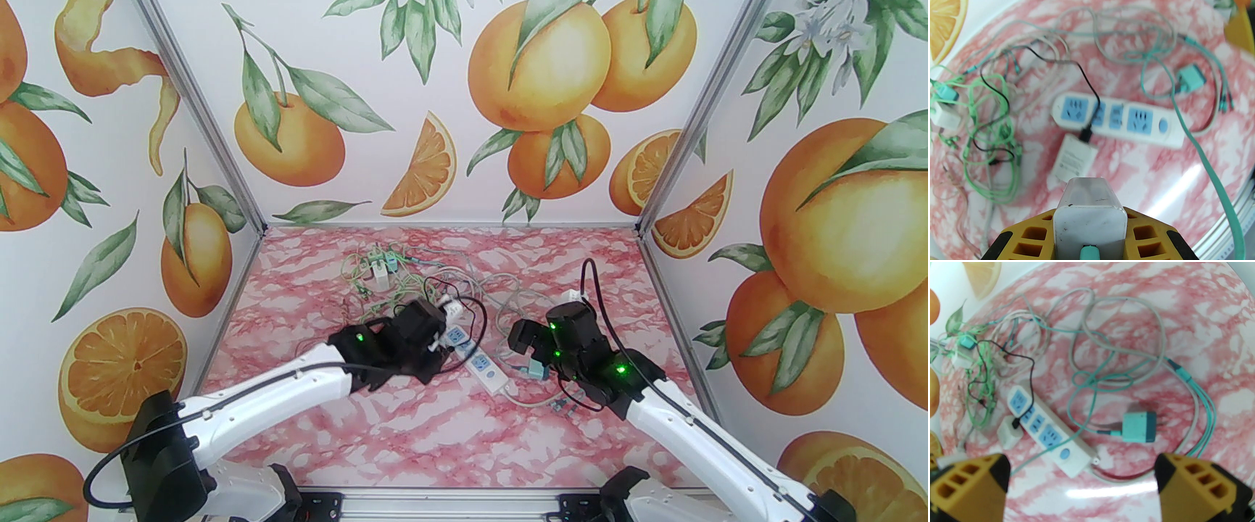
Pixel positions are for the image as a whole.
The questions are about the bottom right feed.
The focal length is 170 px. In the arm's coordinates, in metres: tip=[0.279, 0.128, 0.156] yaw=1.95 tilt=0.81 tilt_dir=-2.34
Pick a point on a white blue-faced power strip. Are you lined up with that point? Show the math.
White blue-faced power strip: at (1049, 435)
Where the gripper would land if lowered straight down: (1126, 442)
Error right in the picture ~ -0.111 m
Error up in the picture ~ 0.013 m
Picture right, in the arm's axes = (cos(yaw), sin(yaw)) = (cos(1.95), sin(1.95)) = (-0.370, 0.929)
Picture up, in the arm's axes = (-sin(yaw), cos(yaw)) = (-0.929, -0.370)
Move = error right * picture right + error up * picture up = -0.111 * (-0.370, 0.929) + 0.013 * (-0.929, -0.370) = (0.029, -0.108) m
Target = tip + move = (0.279, 0.128) + (0.029, -0.108) = (0.308, 0.020) m
Distance to move = sqrt(0.029**2 + (-0.108)**2) = 0.112 m
Lined up (within 0.02 m)? 0.112 >= 0.02, so no
